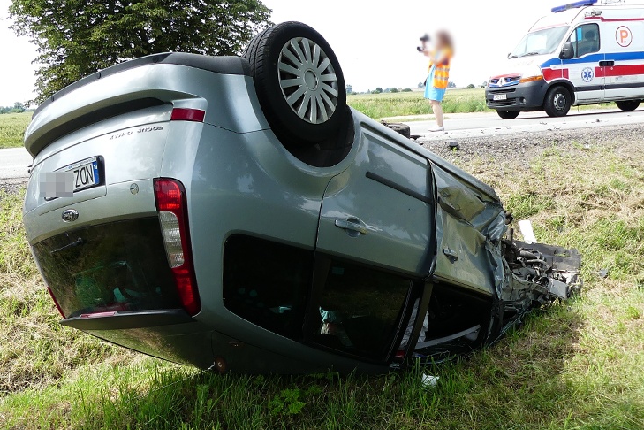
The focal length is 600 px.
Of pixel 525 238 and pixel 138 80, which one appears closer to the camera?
pixel 138 80

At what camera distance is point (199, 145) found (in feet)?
7.76

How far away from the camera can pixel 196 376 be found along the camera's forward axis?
3.65m

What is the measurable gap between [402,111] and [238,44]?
34.0 feet

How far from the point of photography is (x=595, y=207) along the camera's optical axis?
6.94 m

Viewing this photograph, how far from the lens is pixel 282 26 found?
2629 millimetres

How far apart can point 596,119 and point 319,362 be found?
1110cm

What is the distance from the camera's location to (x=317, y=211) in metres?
2.68

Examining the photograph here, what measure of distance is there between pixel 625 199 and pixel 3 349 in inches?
261

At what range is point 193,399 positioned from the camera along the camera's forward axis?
344 cm

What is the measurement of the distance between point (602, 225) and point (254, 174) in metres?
5.40

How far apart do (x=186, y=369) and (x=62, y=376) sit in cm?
136

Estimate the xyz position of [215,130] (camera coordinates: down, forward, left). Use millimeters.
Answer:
(-337, 2411, 423)

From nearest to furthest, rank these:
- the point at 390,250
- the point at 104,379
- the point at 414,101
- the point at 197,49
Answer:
the point at 390,250 → the point at 104,379 → the point at 197,49 → the point at 414,101

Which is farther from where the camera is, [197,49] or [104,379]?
[197,49]

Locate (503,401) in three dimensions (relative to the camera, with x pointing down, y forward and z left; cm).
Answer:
(105, 331, -103)

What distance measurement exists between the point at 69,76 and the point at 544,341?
27094mm

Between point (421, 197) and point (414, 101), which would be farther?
point (414, 101)

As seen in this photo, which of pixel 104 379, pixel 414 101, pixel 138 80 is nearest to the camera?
pixel 138 80

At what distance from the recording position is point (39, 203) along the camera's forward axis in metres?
2.76

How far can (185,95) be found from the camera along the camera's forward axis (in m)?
2.43

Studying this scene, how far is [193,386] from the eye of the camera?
3.57 m

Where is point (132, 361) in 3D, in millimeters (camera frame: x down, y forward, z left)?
(1106, 4558, 1427)
